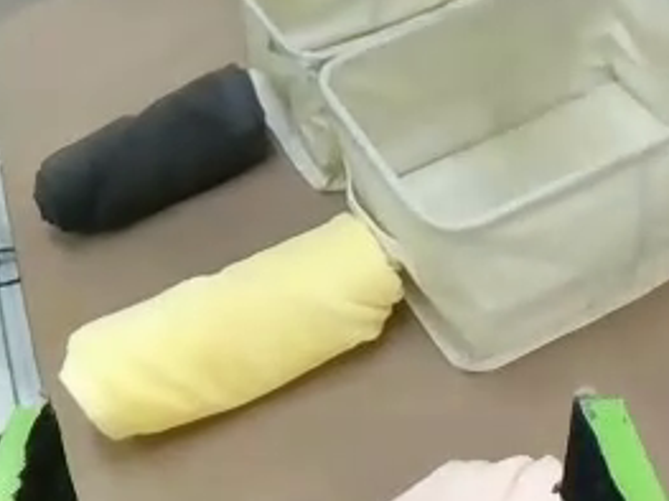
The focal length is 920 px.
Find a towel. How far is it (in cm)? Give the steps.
Position in the image: (220, 339)
Opposite edges: (79, 402), (391, 265)
Size in the image = √((391 − 79)² + (402 − 265)²) = 341 px
True size ≈ 22.7 cm
Distance from the camera = focal length × true size ÷ size in the image = 920 × 22.7 ÷ 341 = 61.2 cm
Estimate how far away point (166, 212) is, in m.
0.796
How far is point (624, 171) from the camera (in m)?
0.536
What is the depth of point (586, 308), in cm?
59.8
